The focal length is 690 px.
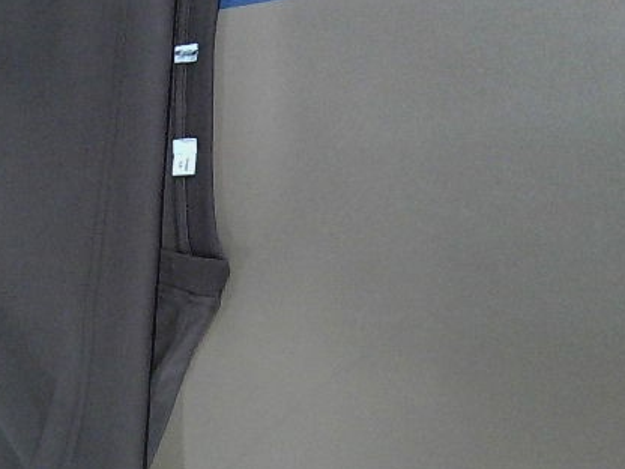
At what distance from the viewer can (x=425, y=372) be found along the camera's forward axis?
0.982ft

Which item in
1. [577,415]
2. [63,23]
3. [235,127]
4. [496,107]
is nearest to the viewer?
[577,415]

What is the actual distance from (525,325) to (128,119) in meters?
0.216

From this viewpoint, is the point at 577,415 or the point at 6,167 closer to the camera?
the point at 577,415

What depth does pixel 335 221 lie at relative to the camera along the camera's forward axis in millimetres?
319

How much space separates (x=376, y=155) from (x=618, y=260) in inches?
4.20

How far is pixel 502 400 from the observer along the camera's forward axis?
28.9 centimetres

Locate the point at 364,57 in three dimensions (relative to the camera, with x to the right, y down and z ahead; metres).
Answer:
(0.023, -0.080, 0.323)

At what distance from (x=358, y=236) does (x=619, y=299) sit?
107mm

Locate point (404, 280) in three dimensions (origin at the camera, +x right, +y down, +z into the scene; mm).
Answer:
(40, 20, 306)

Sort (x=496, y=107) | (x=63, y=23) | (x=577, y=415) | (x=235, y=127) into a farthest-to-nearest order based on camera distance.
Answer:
(x=63, y=23) > (x=235, y=127) > (x=496, y=107) > (x=577, y=415)

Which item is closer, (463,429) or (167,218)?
(463,429)

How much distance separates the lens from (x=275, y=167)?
0.331 metres

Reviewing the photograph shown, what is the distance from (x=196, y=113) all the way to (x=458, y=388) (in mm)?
180

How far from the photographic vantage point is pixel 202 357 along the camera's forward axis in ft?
1.086

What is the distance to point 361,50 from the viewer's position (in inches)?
12.77

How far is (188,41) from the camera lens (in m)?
0.350

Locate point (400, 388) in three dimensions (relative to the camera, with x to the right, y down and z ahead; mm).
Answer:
(38, 66, 301)

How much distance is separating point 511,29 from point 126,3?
195 millimetres

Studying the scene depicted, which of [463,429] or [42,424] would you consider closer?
[463,429]

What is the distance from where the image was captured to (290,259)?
323 millimetres

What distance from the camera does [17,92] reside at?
1.256 feet

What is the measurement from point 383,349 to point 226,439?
0.285 ft
